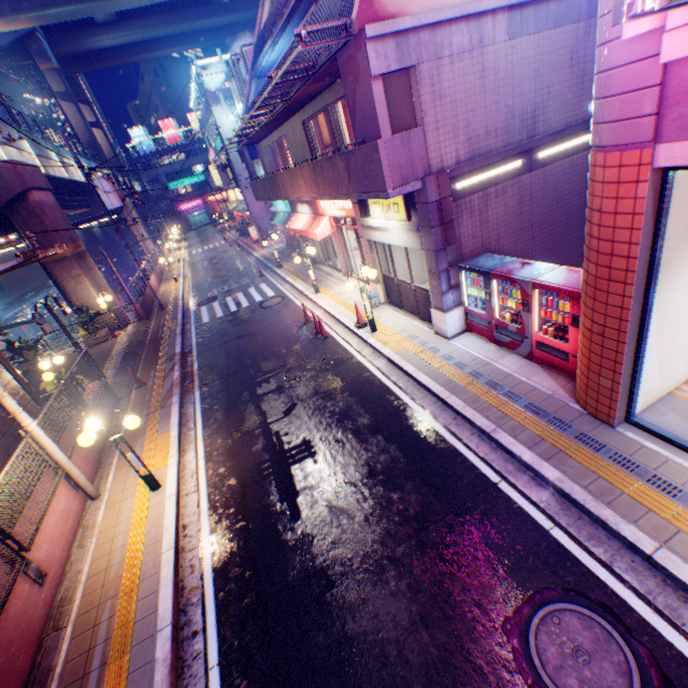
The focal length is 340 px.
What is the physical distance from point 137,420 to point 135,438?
141 inches

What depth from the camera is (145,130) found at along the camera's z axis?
2736 inches

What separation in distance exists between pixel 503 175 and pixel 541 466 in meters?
7.16

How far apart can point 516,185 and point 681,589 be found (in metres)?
8.81

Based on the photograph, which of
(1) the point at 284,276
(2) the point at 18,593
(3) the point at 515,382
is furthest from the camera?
(1) the point at 284,276

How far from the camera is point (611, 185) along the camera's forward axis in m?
4.55

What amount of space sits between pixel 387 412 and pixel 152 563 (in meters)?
5.54

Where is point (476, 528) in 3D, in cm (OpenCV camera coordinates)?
(211, 293, 547)

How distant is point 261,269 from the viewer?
2530 centimetres

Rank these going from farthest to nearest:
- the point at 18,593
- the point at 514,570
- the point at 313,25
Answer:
1. the point at 313,25
2. the point at 18,593
3. the point at 514,570

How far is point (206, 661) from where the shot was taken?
491 centimetres

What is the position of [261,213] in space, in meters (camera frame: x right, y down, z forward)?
(-8.14, -12.93, 34.06)

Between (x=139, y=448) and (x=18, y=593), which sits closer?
(x=18, y=593)

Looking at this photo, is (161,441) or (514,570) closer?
(514,570)

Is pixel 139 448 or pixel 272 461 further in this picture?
pixel 139 448

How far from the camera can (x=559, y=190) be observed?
9.85 m

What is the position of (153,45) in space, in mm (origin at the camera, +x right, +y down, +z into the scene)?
(-26469, -41381, 47719)

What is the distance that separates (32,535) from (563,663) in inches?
325

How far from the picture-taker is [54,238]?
701 inches

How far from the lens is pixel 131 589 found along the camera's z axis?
5.93 m

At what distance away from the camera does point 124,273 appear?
42.8 m

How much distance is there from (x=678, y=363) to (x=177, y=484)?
1046 centimetres

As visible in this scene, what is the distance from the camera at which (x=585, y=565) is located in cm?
467
